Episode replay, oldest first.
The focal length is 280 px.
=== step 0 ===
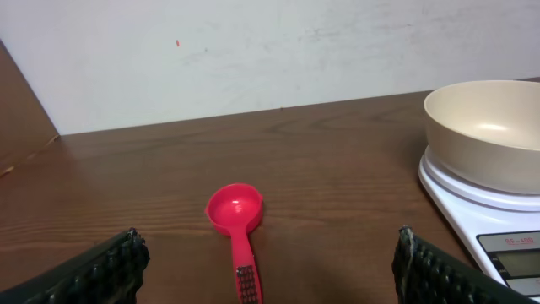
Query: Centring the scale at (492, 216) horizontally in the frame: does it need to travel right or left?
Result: Left.
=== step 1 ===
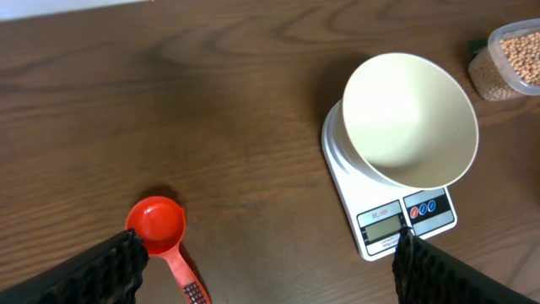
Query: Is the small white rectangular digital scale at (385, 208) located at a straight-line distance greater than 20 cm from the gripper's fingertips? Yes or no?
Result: Yes.
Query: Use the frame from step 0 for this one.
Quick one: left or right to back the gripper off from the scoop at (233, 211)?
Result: Right.
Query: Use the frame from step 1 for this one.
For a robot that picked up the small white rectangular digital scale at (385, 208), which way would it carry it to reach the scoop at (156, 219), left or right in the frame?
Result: Left.
